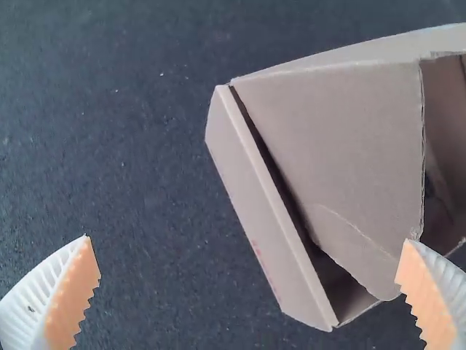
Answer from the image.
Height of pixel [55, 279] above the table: 6 in
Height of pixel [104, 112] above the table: 0 in
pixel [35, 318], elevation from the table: 6 in
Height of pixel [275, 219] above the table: 3 in
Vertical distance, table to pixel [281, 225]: 3 in
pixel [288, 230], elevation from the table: 3 in
